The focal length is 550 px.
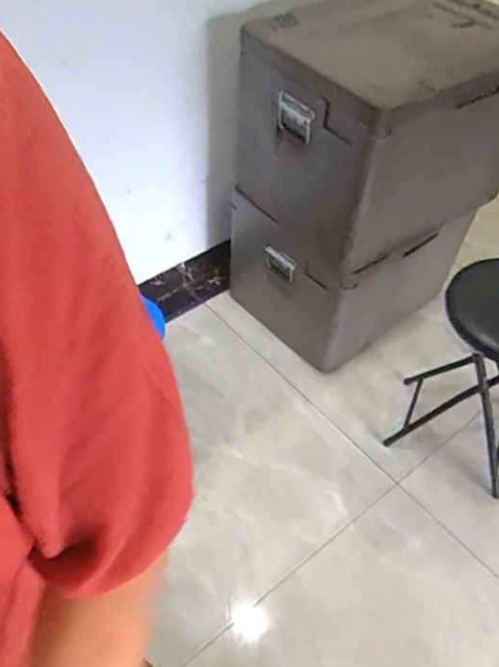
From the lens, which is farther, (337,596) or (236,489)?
(236,489)

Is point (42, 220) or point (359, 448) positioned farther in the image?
point (359, 448)

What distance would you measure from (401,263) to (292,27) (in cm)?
58.1

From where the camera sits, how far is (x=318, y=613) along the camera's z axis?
1.122 m

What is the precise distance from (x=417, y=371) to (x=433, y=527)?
1.444 feet

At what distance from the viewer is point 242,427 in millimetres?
1405

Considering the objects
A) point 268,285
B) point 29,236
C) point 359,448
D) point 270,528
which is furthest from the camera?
point 268,285

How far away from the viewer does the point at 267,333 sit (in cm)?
162.3

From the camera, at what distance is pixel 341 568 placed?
1.186 meters

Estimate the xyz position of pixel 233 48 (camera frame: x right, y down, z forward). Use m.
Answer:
(-0.038, -0.628, 1.283)

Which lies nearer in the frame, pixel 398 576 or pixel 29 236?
pixel 29 236

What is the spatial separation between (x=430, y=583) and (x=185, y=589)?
0.539m

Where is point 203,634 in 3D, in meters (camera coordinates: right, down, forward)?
(-0.094, 0.624, 1.079)

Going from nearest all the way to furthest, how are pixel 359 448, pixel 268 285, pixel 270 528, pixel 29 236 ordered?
pixel 29 236
pixel 270 528
pixel 359 448
pixel 268 285

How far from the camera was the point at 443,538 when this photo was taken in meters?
1.246

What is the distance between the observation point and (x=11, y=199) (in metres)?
0.169

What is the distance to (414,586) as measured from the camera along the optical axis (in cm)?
117.1

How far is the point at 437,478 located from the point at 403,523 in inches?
5.98

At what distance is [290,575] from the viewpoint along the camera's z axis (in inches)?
46.07

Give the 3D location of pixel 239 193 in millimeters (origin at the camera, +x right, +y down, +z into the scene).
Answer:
(-28, -355, 1449)

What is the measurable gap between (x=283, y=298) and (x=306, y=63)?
1.857 feet

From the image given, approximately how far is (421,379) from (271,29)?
91.8cm

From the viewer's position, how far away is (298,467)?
133.5 cm
